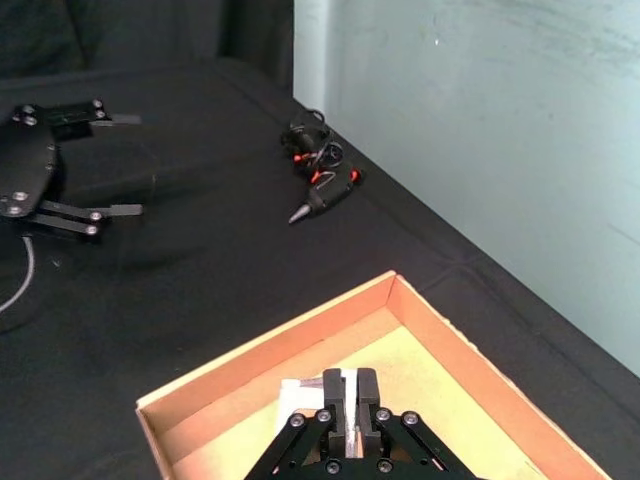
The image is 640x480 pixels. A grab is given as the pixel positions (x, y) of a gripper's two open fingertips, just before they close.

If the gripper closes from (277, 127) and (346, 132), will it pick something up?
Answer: No

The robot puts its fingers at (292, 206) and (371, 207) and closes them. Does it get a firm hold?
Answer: No

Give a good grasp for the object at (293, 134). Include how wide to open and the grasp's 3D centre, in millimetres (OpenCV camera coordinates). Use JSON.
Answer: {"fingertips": [[276, 154], [352, 159]], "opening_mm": 90, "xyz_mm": [-6, -99, 463]}

